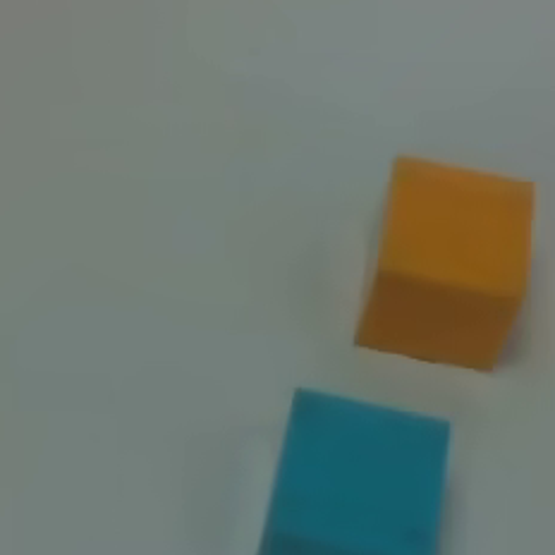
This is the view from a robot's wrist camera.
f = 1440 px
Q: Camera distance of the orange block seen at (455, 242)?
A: 388 mm.
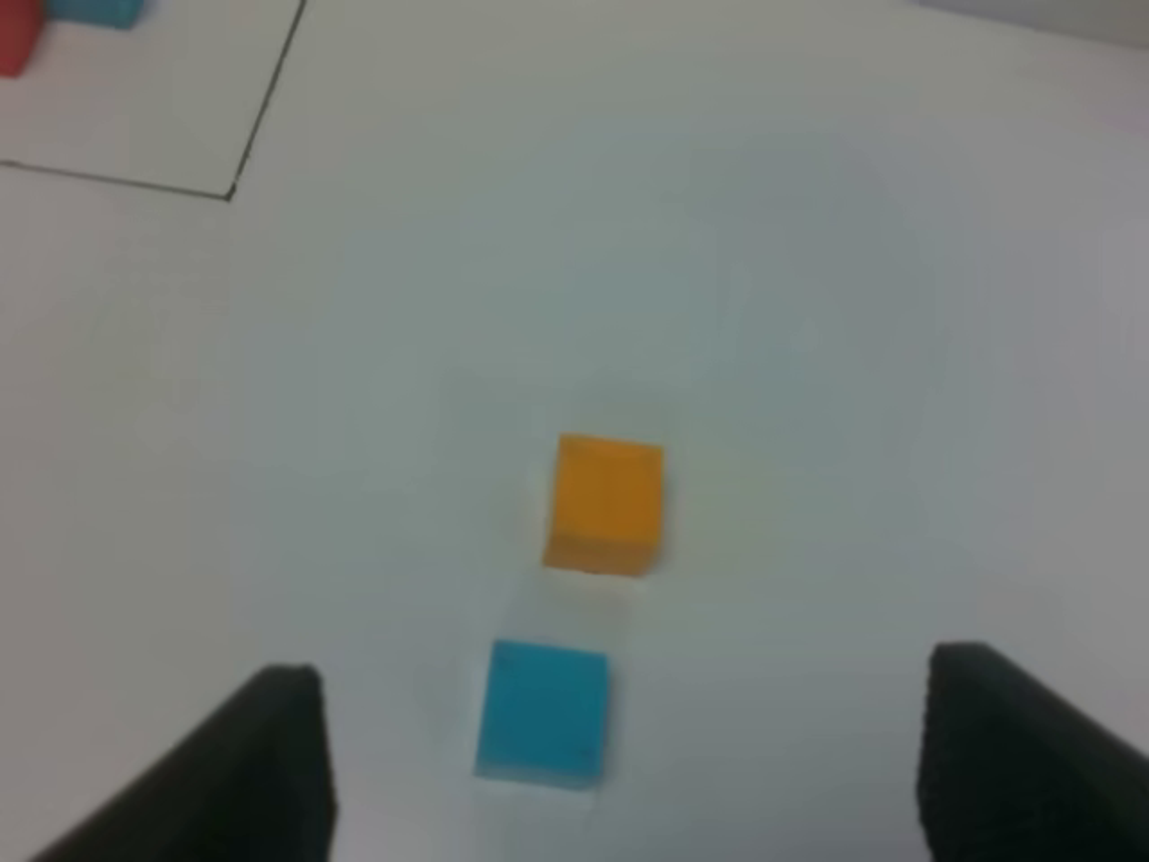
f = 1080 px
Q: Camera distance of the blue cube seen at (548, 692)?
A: 364 mm.
